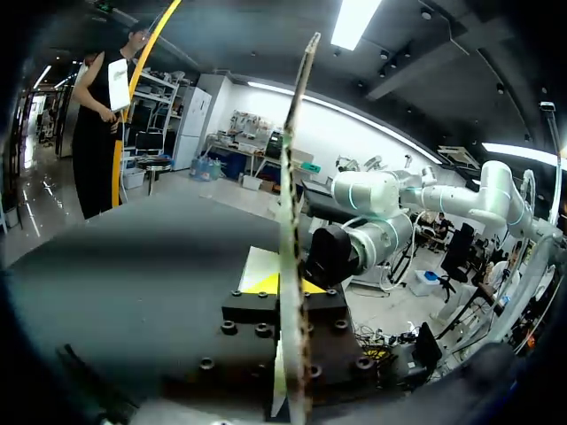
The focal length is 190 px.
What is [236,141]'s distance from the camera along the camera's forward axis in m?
4.373

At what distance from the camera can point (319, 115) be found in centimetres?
428.9

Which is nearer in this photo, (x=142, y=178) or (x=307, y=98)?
(x=142, y=178)

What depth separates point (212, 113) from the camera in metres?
3.940

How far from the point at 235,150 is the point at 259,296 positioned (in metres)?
4.394

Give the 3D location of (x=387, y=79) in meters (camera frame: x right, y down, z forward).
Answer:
(1.840, -2.315, 2.390)

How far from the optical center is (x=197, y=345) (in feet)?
0.602

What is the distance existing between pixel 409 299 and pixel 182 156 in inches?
187.75

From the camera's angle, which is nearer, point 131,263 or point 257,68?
point 131,263

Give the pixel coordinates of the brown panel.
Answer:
(289, 186)

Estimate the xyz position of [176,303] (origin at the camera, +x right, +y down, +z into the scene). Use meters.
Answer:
(-0.176, 0.155, 0.238)

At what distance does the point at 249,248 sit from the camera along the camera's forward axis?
0.476 meters

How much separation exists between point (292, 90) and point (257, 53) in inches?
50.68

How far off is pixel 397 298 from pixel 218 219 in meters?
2.087

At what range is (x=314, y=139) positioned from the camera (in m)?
4.444

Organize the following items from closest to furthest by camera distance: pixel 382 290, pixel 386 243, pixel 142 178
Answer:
1. pixel 386 243
2. pixel 382 290
3. pixel 142 178

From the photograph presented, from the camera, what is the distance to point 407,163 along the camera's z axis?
1.670 m

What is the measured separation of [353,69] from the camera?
9.606 ft
